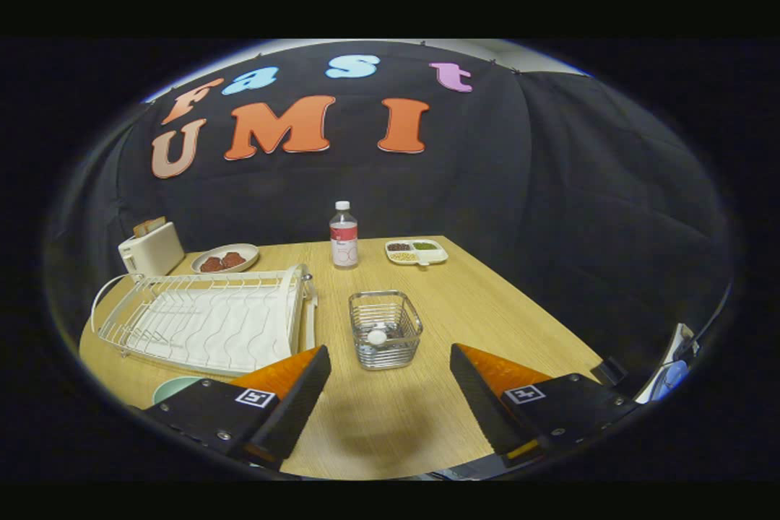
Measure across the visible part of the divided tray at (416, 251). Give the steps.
Actual size ≈ 16.0 cm
Edges: (386, 252), (447, 252)
Size in pixels = 447 − 386 = 61 px
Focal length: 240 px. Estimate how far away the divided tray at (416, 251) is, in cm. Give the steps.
Depth = focal length × actual size / size in pixels = 240 × 16.0 / 61 = 63.0 cm
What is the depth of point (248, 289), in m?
0.427
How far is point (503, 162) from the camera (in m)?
0.679
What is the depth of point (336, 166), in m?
0.649
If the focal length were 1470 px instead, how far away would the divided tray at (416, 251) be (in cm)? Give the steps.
Depth = focal length × actual size / size in pixels = 1470 × 16.0 / 61 = 385.6 cm
